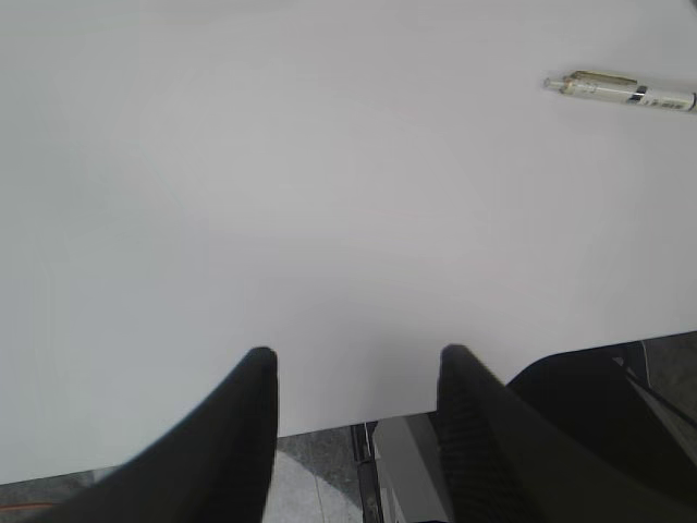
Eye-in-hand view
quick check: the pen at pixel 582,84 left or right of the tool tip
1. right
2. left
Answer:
1.
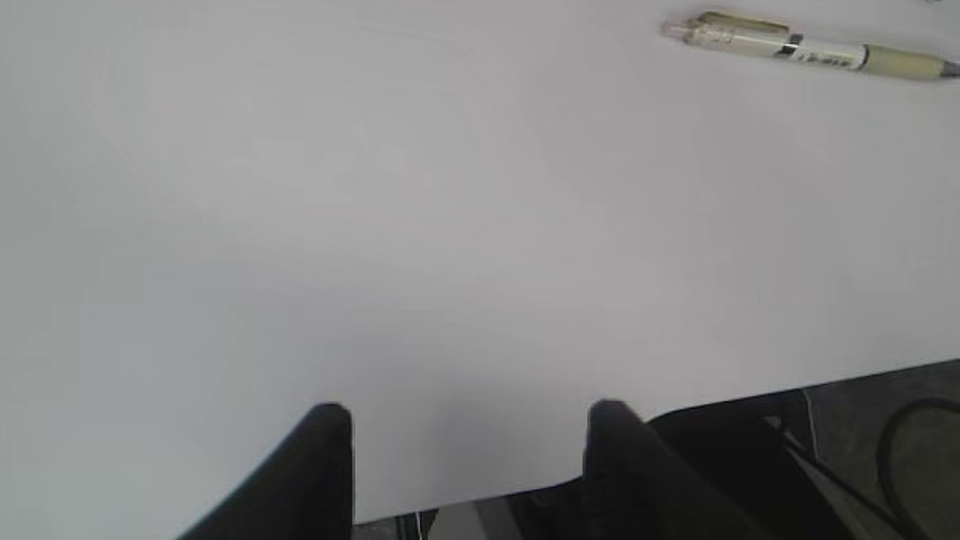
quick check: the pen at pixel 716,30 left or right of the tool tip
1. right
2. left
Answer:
1.
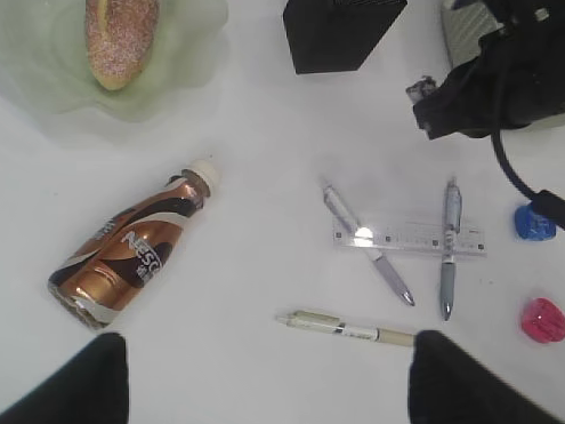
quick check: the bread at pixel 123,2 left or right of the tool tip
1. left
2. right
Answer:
1.
